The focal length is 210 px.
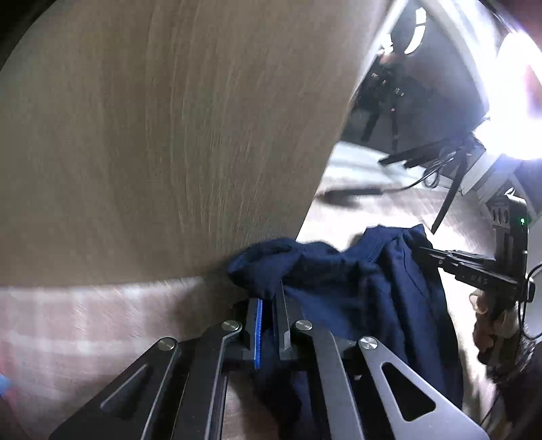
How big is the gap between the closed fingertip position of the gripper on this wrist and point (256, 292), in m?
0.02

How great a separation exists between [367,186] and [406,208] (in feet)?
0.28

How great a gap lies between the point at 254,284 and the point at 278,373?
0.189 feet

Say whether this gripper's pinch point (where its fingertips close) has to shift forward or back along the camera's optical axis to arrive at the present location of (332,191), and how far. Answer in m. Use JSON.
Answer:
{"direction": "forward", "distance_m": 0.109}

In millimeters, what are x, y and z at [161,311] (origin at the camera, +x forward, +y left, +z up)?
(123, 75, -58)

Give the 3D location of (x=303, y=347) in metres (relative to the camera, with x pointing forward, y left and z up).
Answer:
(0.071, -0.013, -0.046)

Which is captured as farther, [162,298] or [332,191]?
[332,191]

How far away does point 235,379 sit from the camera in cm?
10.8

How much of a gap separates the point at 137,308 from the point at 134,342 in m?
0.03

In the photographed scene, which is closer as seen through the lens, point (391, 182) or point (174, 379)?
point (174, 379)

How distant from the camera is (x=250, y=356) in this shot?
6.5 cm

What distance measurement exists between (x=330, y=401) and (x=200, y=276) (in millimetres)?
127

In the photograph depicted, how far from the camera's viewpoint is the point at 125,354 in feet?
0.32

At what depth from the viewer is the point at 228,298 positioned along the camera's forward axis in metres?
0.14

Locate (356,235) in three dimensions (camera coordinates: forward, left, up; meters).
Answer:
(0.219, -0.098, -0.007)

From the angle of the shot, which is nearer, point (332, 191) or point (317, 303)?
point (317, 303)

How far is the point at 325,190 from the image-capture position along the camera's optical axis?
245 millimetres

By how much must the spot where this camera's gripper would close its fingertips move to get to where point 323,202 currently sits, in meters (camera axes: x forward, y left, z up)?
(0.102, -0.062, 0.065)

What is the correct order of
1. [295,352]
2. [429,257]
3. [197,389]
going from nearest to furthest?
[197,389]
[295,352]
[429,257]

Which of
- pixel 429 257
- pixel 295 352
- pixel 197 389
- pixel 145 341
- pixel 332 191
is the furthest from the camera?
pixel 332 191

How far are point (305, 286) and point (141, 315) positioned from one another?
0.12 m

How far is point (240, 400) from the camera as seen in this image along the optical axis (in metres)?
0.10

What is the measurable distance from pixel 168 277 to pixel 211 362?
97mm

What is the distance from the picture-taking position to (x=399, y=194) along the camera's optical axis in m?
0.31

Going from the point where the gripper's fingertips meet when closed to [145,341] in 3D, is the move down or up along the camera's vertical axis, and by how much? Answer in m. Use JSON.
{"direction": "down", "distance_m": 0.042}

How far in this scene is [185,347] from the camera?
2.61 inches

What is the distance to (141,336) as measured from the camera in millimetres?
108
